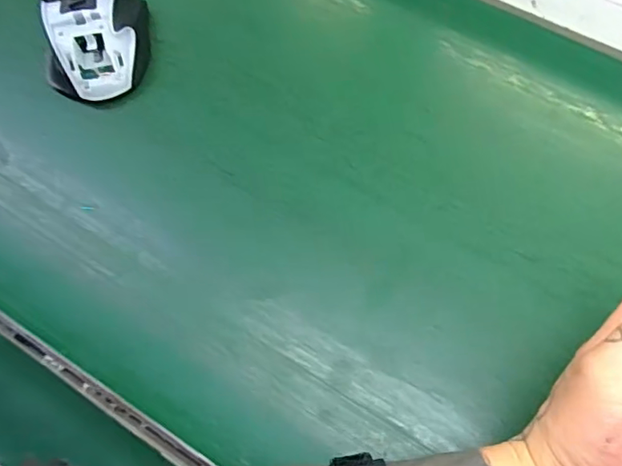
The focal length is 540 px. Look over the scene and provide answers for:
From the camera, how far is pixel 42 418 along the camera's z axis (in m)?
0.33

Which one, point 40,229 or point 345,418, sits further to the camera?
point 40,229

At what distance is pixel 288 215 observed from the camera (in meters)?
0.37

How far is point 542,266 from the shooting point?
0.34 metres

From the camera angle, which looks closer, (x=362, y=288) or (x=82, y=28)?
(x=362, y=288)

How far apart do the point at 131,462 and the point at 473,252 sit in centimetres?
23.8

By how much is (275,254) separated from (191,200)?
0.08 m

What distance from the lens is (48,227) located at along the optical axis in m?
0.38

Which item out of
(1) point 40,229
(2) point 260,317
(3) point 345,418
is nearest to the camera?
(3) point 345,418

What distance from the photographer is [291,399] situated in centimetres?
31.4

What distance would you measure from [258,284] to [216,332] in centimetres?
3.9

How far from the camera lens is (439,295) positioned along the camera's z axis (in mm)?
338

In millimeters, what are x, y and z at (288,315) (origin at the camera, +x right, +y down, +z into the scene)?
(-12, 52, 339)

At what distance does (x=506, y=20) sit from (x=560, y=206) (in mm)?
168

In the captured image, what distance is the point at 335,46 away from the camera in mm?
425

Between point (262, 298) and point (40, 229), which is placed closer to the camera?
point (262, 298)

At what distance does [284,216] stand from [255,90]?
0.11 metres

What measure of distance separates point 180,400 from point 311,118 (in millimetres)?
212

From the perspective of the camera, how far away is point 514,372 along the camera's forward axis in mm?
313

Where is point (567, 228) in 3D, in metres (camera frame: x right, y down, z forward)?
(0.179, -0.003, 0.354)

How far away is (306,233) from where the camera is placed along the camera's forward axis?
0.36 metres

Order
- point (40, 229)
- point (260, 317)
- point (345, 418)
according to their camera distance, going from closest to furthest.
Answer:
point (345, 418) < point (260, 317) < point (40, 229)

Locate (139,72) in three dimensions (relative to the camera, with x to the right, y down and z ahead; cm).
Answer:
(-12.9, -12.4, 43.1)
